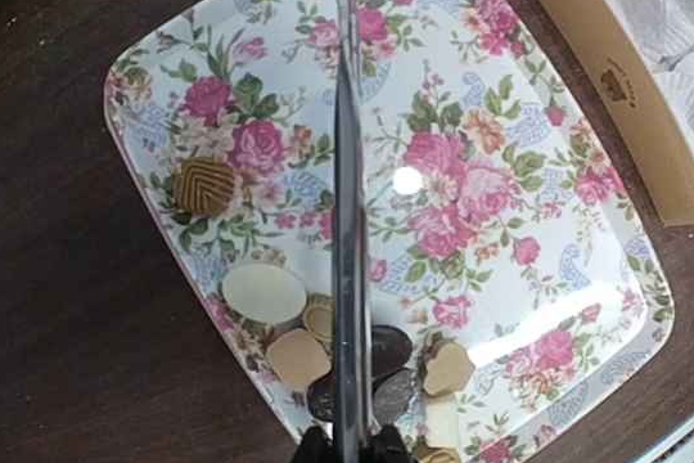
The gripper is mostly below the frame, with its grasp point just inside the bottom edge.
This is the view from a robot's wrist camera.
the tan chocolate located at (204, 181) forward offset from the gripper tips along the gripper's pointing direction (inches): 5
Cam view up-or-down from the gripper's centerline for the tan chocolate located at (204, 181): up
gap fingertips the floral tray located at (510, 247) (inches): 6
left or right from the fingertips to the tan chocolate located at (204, 181): left
